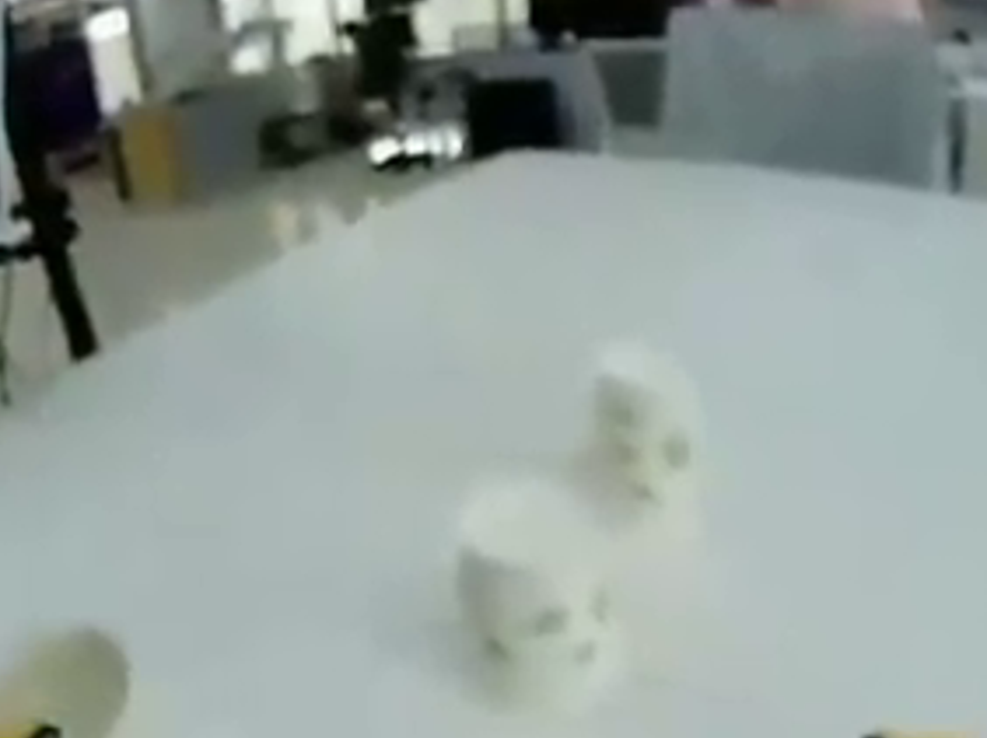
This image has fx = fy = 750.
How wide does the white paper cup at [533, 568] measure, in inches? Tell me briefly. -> The real-world width of the white paper cup at [533, 568] is close to 2.1 inches.
